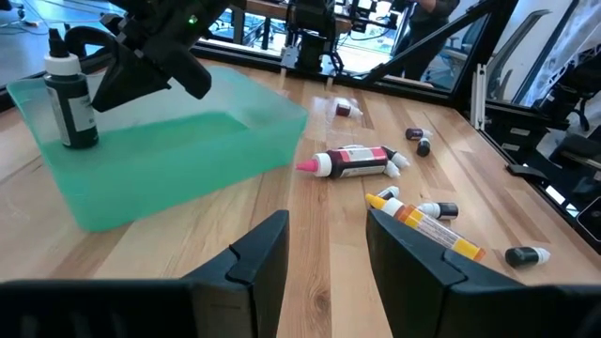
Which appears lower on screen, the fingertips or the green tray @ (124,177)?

the fingertips

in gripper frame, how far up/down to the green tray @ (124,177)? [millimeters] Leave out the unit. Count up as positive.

-28

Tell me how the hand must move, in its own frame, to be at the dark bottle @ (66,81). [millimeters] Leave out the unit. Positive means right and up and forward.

(-241, +38, +208)

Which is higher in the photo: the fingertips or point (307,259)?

the fingertips

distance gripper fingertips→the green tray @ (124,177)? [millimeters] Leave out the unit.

190

